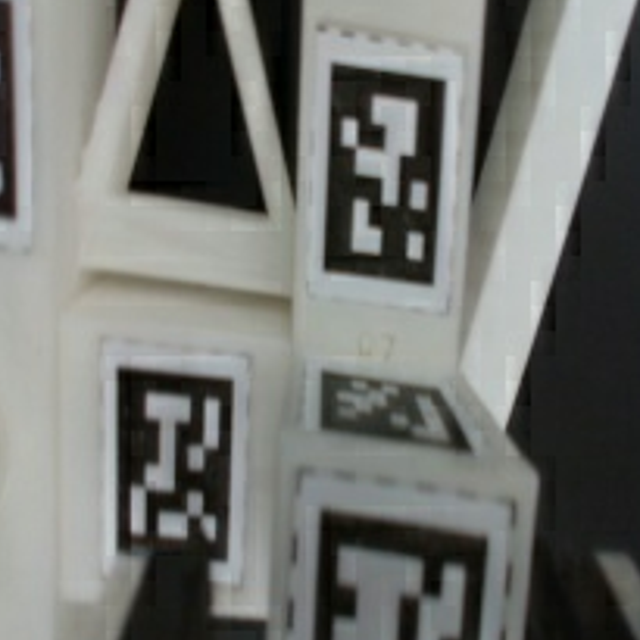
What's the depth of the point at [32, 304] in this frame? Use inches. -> 3.5 inches
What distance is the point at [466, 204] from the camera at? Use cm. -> 9.1 centimeters
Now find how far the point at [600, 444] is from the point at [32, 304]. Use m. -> 0.174 meters
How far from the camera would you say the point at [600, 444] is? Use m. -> 0.172 meters
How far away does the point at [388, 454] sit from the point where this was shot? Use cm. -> 6.0 centimeters
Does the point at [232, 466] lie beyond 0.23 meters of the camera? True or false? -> false
